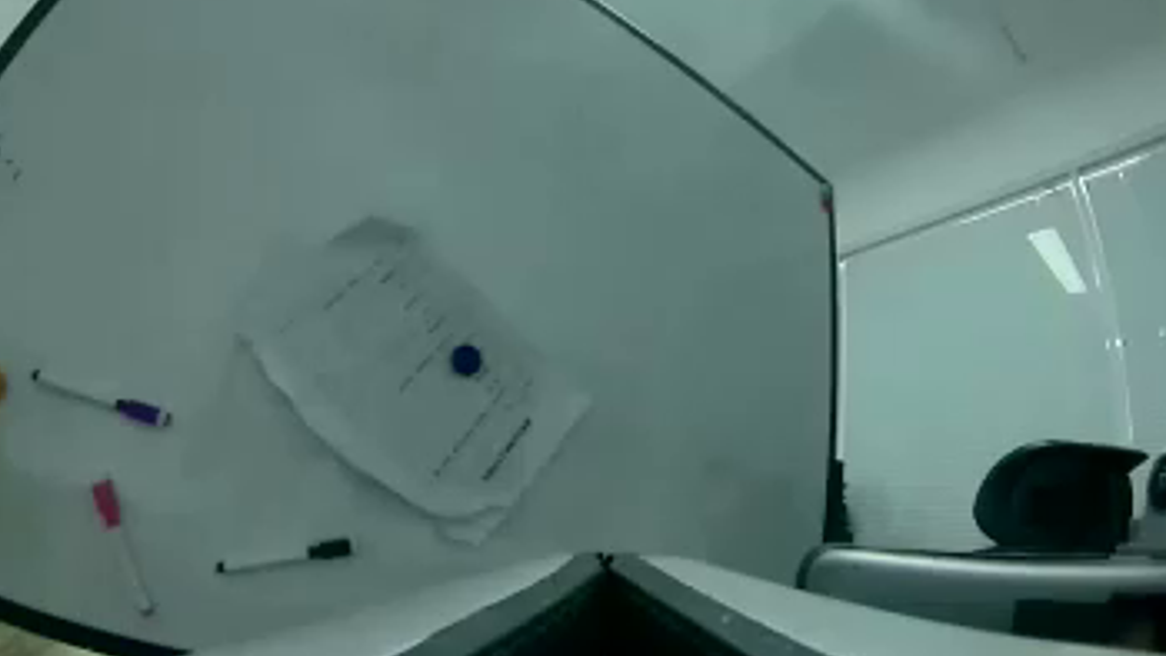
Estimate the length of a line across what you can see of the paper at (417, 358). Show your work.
Real size ≈ 21.2 cm
Edges: (331, 447), (477, 297)
Size in pixels = √((477 − 331)² + (447 − 297)²) = 209 px
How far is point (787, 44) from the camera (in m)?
2.179
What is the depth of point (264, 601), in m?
0.364
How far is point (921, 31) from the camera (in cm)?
193.4
